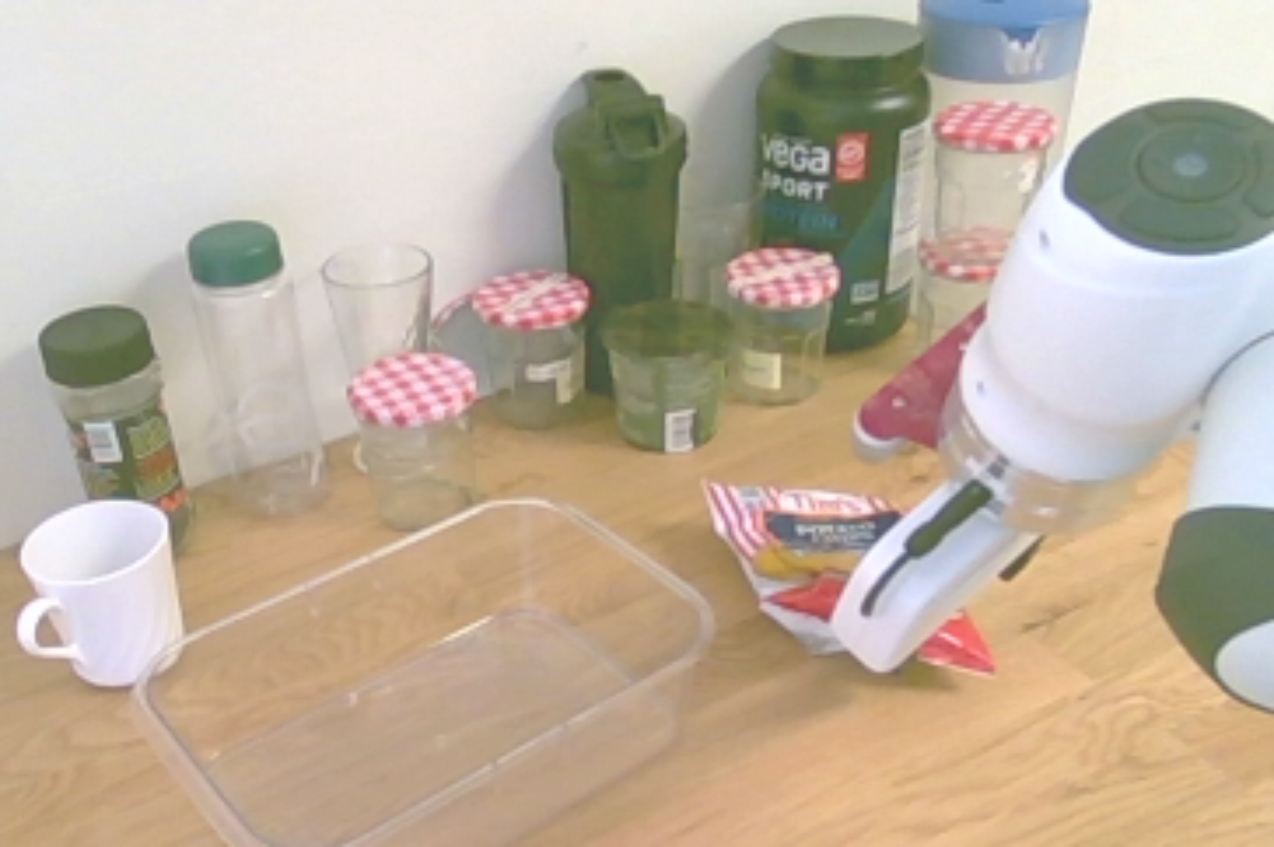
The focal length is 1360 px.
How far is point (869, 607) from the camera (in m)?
0.576
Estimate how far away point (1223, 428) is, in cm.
46.3
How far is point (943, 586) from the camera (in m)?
0.573
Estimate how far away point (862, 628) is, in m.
0.598
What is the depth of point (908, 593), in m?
0.570
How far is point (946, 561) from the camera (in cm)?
57.1
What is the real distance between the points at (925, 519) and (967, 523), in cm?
2.6
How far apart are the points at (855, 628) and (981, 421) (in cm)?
11.2
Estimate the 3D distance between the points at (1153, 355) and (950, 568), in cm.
13.8
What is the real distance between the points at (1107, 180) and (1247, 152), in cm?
4.2
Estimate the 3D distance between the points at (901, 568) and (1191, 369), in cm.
13.7
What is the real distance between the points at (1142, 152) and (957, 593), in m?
0.222
